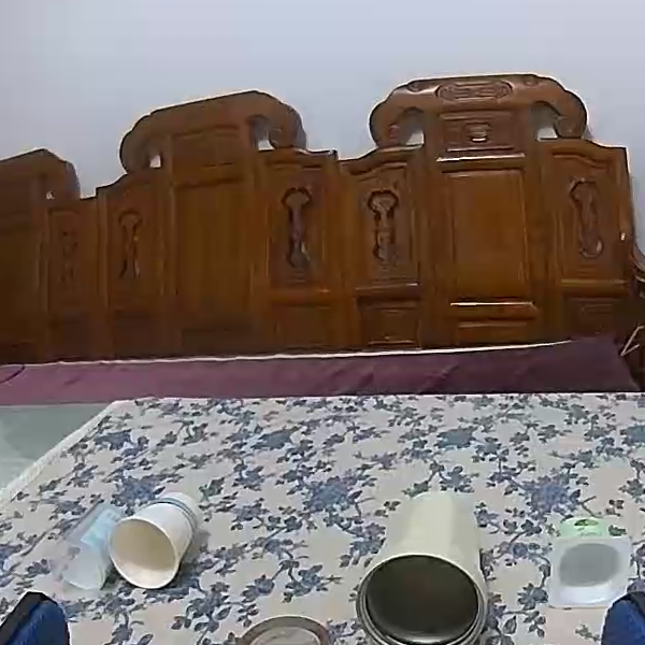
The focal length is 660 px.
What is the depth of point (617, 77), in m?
1.34
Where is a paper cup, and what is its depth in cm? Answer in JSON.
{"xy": [151, 544], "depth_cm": 56.4}
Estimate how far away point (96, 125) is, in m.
1.71
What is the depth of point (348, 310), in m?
1.60
